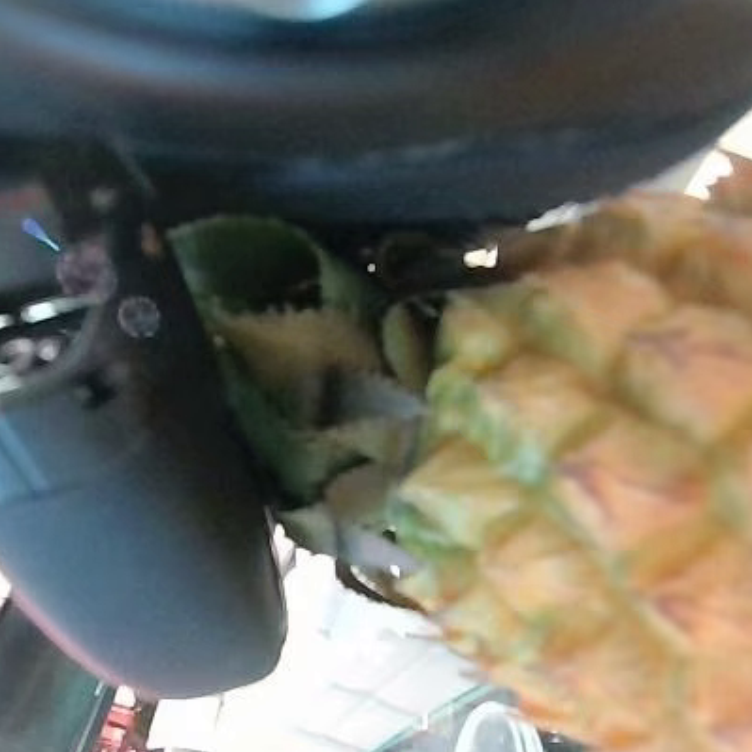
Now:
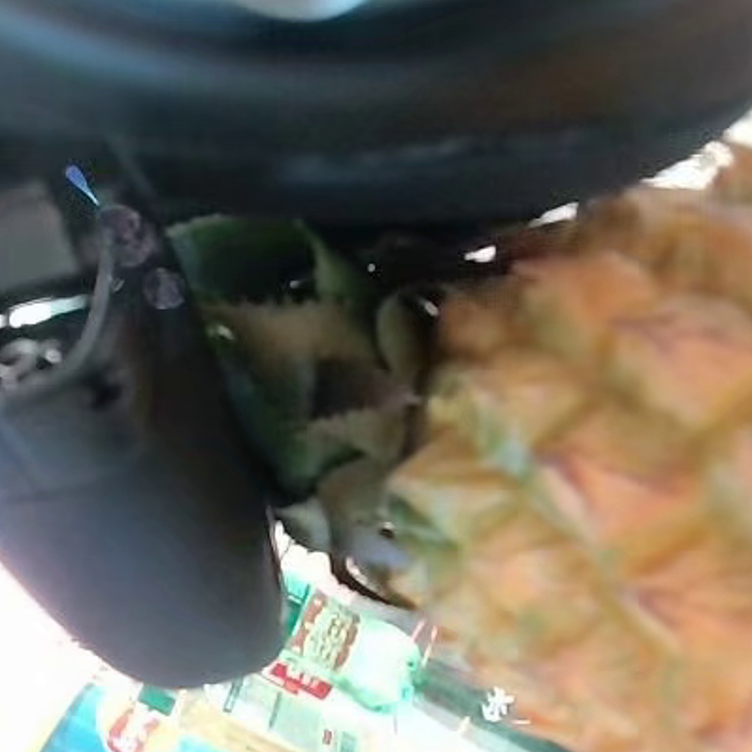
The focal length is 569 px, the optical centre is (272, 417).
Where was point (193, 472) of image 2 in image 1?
on the gripper
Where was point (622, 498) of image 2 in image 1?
moved
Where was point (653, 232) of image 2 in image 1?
moved
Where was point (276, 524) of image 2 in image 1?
on the gripper
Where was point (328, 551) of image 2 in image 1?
on the gripper
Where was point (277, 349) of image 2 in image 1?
moved
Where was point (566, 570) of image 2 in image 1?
moved
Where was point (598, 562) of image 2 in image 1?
moved
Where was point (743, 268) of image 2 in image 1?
moved
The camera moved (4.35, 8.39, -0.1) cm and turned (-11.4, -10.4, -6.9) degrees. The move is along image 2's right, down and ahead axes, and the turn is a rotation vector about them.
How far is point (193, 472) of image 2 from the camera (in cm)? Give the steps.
Same point in image 1: it moves with the camera, so can't triangulate
Estimated depth ≈ 6.8 cm
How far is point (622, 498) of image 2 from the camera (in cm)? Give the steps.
Same point in image 1: it moved, so can't triangulate
Estimated depth ≈ 5.9 cm
